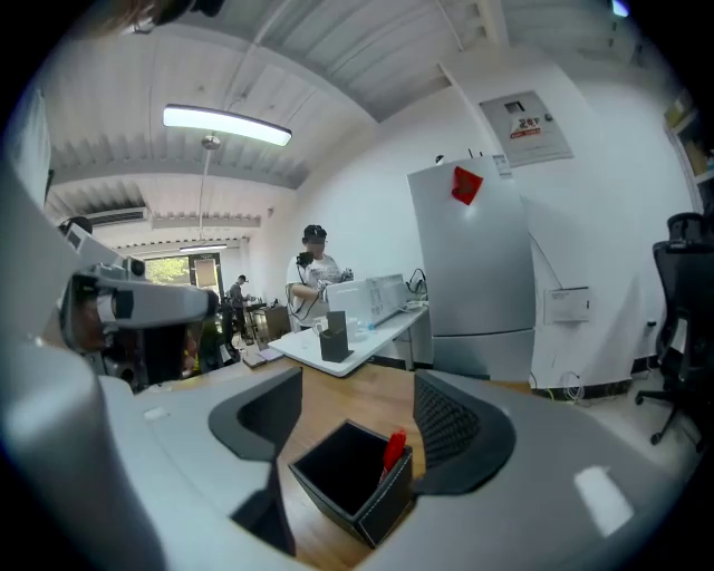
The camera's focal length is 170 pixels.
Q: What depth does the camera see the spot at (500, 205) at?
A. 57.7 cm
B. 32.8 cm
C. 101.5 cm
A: A. 57.7 cm
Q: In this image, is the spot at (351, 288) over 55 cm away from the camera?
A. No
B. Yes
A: B. Yes
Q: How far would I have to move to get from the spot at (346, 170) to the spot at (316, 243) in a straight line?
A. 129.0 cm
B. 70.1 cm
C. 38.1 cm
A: A. 129.0 cm
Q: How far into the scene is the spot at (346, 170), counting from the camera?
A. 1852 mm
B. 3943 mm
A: A. 1852 mm
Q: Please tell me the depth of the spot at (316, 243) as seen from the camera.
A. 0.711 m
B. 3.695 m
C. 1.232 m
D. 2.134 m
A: C. 1.232 m
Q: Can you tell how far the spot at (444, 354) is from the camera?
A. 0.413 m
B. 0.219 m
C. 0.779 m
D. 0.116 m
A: C. 0.779 m
